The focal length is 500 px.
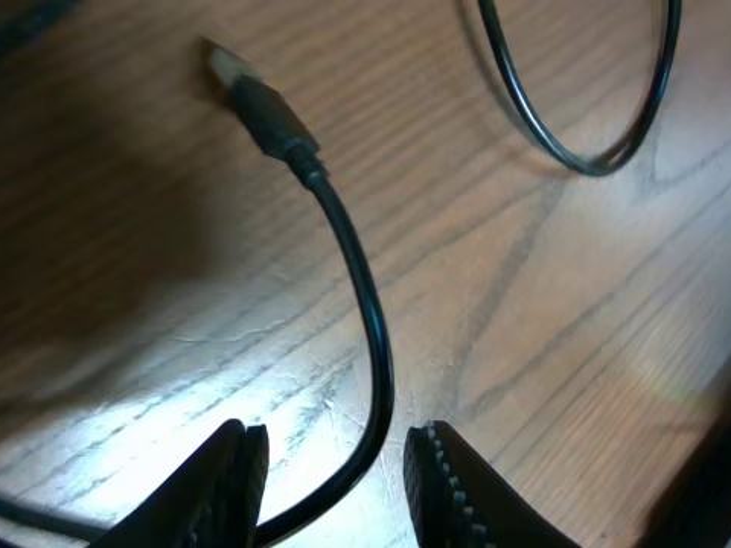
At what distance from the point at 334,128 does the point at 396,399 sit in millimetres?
90

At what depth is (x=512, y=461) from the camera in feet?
0.670

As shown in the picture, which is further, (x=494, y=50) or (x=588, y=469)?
(x=588, y=469)

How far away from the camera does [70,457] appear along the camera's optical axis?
0.116m

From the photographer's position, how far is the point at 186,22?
4.65 inches

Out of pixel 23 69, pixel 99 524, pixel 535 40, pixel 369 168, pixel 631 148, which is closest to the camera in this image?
pixel 23 69

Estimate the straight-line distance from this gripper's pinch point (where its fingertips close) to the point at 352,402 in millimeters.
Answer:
64

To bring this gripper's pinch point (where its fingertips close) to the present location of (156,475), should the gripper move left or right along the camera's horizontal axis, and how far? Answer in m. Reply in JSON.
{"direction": "left", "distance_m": 0.049}

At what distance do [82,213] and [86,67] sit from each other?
0.033 meters

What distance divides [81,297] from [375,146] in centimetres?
9.1

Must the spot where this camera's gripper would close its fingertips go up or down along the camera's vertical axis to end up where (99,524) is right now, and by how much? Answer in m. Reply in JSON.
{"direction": "down", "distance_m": 0.031}

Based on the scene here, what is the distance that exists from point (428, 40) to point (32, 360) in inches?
5.60

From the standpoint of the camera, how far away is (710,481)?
0.929ft

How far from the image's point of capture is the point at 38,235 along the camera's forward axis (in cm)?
10.7

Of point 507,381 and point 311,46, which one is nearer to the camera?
point 311,46

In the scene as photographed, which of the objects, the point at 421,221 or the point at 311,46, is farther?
the point at 421,221

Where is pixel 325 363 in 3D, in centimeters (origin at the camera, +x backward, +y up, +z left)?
(-15.1, -2.7, 1.3)

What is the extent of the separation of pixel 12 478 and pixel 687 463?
0.319 metres

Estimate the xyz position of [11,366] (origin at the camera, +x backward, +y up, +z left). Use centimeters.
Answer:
(-10.8, -2.1, 8.1)

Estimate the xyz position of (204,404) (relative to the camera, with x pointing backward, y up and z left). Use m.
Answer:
(-0.133, -0.036, 0.044)

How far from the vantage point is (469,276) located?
178 mm

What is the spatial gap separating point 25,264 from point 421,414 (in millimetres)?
129

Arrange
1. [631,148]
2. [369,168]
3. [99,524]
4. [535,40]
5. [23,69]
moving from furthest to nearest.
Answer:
[631,148] → [535,40] → [369,168] → [99,524] → [23,69]

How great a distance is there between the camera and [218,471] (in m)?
0.072

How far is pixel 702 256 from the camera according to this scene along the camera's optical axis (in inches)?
10.30

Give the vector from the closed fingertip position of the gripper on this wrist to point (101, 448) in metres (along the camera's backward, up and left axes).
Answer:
(-0.025, -0.010, 0.060)

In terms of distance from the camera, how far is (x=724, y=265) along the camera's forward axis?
27.5cm
